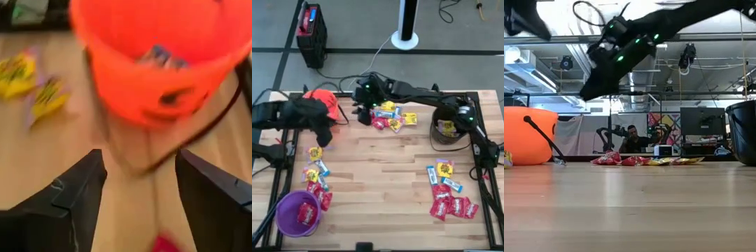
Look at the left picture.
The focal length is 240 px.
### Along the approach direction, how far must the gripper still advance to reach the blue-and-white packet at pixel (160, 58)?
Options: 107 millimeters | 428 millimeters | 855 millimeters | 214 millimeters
214 millimeters

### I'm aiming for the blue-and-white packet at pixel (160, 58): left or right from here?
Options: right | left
right

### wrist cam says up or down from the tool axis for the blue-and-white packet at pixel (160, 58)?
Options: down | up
up

